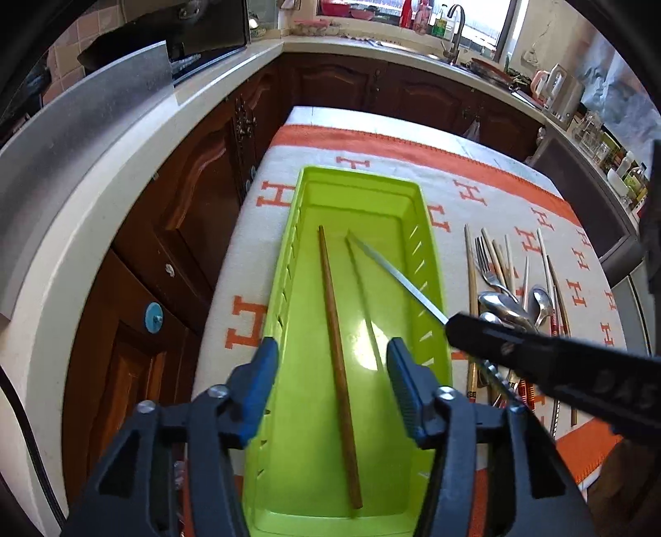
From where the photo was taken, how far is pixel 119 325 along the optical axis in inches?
7.22

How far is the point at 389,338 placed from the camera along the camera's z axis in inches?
7.66

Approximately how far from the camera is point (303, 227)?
0.240 metres

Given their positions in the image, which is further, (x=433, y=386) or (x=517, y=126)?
(x=517, y=126)

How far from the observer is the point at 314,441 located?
15.0cm

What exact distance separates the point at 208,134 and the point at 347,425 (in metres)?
0.421

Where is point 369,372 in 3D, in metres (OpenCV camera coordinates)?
(0.031, 0.069, 0.179)

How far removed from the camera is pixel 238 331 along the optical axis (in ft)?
0.613

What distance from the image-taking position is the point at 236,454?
5.46 inches

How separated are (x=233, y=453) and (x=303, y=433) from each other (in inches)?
2.11

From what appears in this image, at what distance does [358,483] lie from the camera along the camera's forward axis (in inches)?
5.31

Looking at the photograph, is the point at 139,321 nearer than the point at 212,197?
Yes

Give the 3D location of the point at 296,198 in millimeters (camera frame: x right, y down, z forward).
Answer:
(-26, -67, 198)

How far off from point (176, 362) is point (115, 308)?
15.3 cm

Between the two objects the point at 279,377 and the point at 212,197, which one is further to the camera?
the point at 212,197

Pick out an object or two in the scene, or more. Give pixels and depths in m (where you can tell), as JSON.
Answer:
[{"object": "white L-shaped counter", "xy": [123, 165]}, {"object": "table", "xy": [372, 120], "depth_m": 0.404}, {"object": "lime-green slotted tray", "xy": [426, 232], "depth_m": 0.203}, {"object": "sink tap", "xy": [455, 47]}, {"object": "brown wooden chopstick", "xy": [337, 355], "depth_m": 0.181}, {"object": "metal chopstick", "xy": [396, 274], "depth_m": 0.217}]

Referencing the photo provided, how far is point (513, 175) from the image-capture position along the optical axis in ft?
1.248

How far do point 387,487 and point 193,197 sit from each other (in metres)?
0.414
